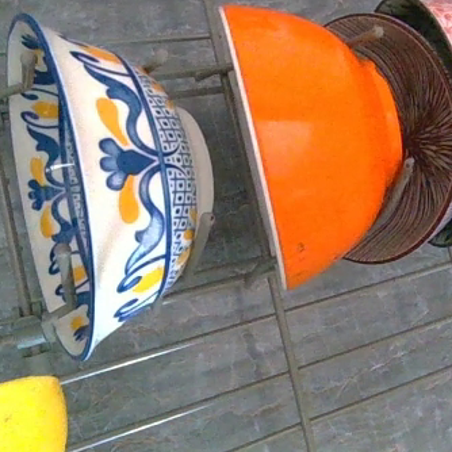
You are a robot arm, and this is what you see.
Does the right side of the frame lie nearer to the blue-and-yellow bowl @ [110, 183] than the left side does? Answer: No
If you cut the picture in two and binned the half with the part of the brown ribbed bowl @ [413, 142], which half, right or left, did you bin? Answer: Right
For the blue-and-yellow bowl @ [110, 183] to come early in a sideways sweep across the picture, which side should the sweep start on, right or left? Answer: Left
